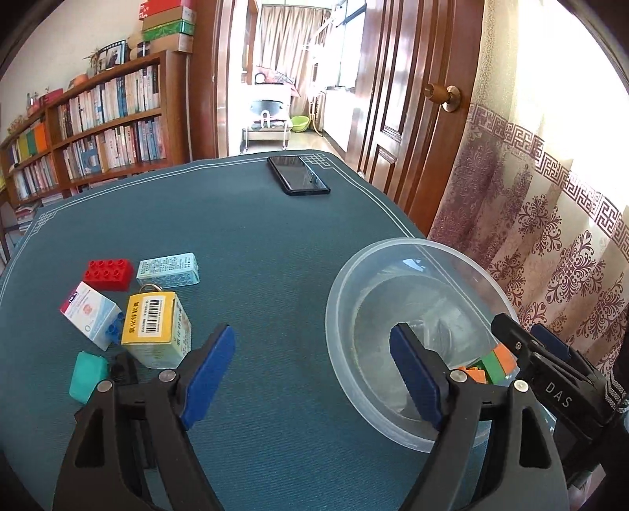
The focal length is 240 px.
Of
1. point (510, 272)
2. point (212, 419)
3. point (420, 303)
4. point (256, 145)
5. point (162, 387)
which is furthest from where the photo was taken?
point (256, 145)

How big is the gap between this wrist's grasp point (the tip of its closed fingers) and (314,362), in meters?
0.08

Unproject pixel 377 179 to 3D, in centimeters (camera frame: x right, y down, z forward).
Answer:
(26.6, -33.1, 89.1)

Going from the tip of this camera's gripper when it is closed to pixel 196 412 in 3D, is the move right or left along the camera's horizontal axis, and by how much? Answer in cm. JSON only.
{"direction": "left", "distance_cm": 3.8}

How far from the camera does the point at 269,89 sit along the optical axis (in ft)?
11.10

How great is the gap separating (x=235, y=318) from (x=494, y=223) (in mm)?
529

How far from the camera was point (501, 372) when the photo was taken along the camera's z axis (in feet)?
0.50

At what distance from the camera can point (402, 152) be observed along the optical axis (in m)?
0.69

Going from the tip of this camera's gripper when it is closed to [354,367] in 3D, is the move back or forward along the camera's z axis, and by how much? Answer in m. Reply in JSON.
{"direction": "forward", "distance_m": 0.040}

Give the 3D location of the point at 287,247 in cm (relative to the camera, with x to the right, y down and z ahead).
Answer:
(-2.7, -1.8, 28.6)

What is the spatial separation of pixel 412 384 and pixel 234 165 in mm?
480

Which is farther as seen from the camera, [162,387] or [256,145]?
[256,145]

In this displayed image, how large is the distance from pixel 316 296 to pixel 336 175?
0.30 m

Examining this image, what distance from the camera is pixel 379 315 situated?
225 millimetres

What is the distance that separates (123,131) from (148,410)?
1254 millimetres

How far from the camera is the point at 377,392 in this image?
0.17m

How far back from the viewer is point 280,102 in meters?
2.39

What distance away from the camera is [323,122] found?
3814mm

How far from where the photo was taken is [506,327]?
0.13 metres

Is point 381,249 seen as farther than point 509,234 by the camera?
No

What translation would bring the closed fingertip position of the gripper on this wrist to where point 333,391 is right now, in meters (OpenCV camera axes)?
(0.018, 0.068, 0.043)

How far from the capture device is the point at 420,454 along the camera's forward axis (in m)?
0.13

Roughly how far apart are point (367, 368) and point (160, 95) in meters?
1.09

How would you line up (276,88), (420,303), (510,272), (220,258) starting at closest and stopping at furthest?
1. (420,303)
2. (220,258)
3. (510,272)
4. (276,88)

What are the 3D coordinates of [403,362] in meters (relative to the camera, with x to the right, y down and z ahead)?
(0.039, 0.042, 0.090)

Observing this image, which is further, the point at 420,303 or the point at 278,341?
the point at 420,303

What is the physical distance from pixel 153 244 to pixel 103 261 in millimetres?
74
